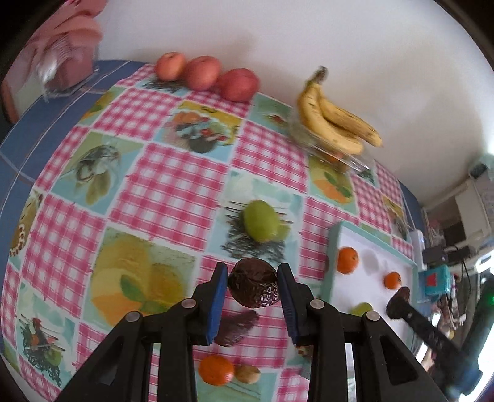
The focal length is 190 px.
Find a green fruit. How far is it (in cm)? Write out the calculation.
Pixel: (261, 219)
Edge pixels: (258, 199), (264, 242)
Apparent size = √((264 - 258)² + (242 - 199)²) = 43 px
True size ≈ 4.9 cm
Distance = focal length × true size / apparent size = 190 × 4.9 / 43 = 21.7 cm
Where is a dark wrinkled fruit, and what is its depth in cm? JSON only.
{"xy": [253, 281], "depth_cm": 11.8}
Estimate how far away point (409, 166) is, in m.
0.432
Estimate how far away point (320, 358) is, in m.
0.046
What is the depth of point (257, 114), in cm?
33.4
